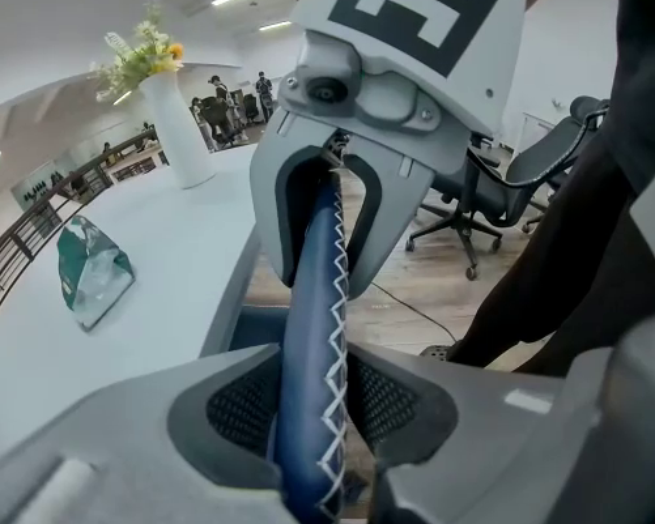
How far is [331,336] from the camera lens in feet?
0.267

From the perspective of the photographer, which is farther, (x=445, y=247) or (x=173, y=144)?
(x=445, y=247)

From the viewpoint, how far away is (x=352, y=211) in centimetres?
161.8

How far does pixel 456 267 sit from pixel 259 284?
1190 millimetres

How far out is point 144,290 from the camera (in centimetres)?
17.2

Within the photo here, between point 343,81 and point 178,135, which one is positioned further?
point 178,135

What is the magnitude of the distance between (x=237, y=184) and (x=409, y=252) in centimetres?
109.8

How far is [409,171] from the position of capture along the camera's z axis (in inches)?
3.79

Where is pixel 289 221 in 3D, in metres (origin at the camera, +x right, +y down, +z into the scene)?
(-0.024, -0.026, 0.121)

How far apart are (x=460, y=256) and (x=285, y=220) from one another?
4.333 ft

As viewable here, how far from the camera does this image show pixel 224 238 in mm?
223

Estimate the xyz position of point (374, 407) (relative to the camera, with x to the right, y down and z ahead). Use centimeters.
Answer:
(2.0, 5.9, 7.0)

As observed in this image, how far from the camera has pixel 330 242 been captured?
11.0 cm

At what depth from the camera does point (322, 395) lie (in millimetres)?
65

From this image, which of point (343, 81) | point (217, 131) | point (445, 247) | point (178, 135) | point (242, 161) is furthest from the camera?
point (217, 131)

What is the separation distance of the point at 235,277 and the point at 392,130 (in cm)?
18.5

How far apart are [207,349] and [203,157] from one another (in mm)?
399

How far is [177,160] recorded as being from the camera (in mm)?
307

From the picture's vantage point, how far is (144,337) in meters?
0.135

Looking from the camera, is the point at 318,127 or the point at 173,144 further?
the point at 173,144

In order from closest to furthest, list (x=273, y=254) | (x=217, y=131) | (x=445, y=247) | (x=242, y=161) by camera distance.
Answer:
(x=273, y=254)
(x=242, y=161)
(x=445, y=247)
(x=217, y=131)

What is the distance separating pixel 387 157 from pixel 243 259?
0.580 feet

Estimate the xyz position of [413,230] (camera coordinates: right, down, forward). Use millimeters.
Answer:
(600, -212, 1304)
